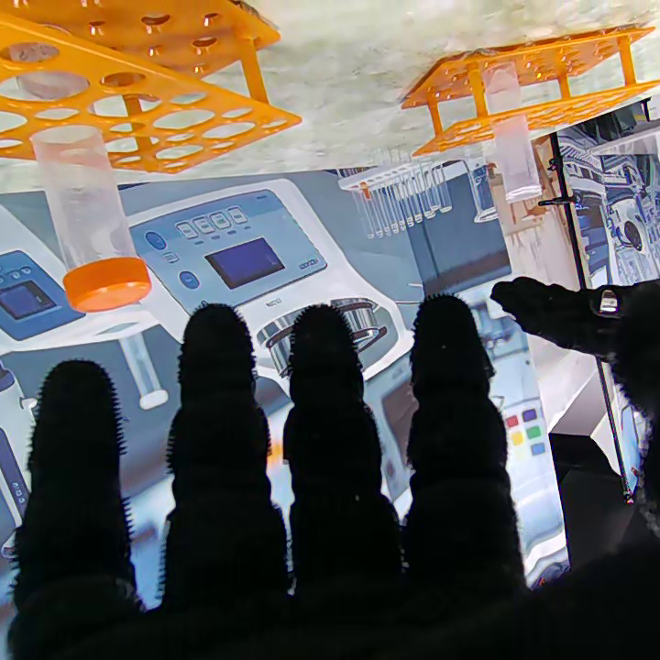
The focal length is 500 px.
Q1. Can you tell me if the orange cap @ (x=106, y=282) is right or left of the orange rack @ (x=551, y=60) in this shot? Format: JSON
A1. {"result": "left"}

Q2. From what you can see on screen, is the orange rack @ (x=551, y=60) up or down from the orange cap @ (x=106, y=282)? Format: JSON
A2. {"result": "up"}

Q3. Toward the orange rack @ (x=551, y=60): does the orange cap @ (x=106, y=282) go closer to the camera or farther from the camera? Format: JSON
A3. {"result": "farther"}

